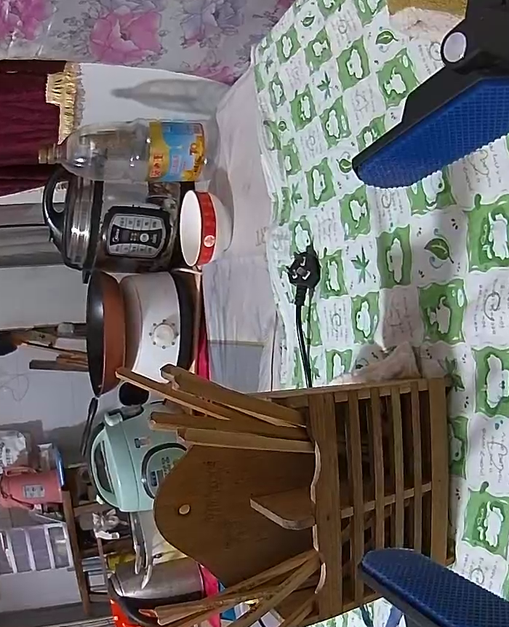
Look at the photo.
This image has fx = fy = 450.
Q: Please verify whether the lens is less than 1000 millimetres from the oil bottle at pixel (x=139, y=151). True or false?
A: True
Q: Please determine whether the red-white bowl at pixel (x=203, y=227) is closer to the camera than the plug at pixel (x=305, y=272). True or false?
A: False
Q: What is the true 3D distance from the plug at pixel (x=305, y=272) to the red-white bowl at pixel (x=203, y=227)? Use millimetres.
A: About 253 millimetres
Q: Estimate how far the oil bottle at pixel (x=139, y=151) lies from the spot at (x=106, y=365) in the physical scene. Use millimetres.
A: About 378 millimetres
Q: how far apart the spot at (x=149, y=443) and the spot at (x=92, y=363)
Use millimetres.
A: About 247 millimetres
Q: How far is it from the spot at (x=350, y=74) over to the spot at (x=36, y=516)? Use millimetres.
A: About 2290 millimetres
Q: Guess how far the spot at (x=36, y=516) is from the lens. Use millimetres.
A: About 1894 millimetres
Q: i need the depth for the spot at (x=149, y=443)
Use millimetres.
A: About 807 millimetres
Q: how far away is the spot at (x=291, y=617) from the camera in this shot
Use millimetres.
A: About 221 millimetres
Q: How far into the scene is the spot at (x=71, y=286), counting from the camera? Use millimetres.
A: About 2144 millimetres
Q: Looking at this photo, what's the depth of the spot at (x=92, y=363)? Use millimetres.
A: About 936 millimetres
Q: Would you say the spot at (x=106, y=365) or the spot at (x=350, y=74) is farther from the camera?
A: The spot at (x=106, y=365)
